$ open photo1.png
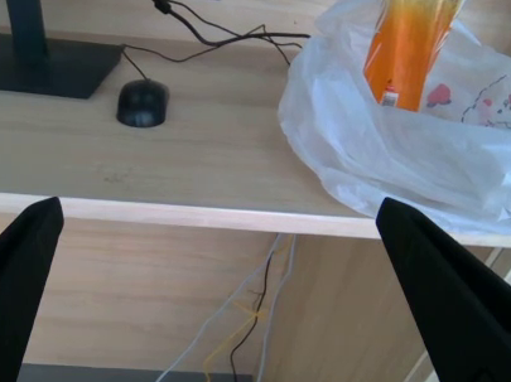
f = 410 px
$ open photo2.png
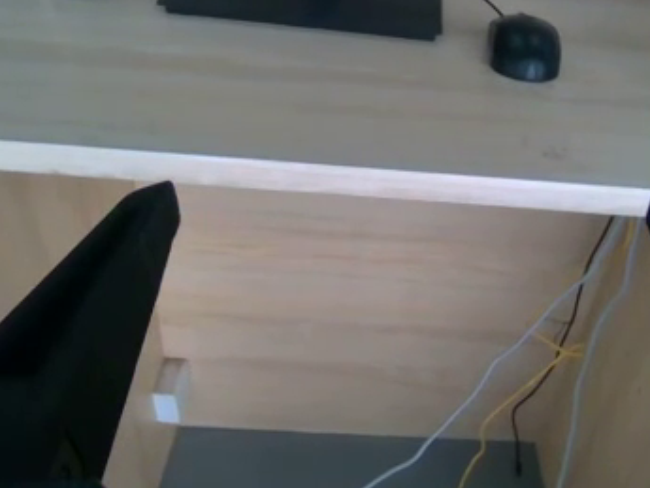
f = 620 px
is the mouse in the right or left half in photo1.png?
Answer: Left
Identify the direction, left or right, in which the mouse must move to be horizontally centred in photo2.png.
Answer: Left
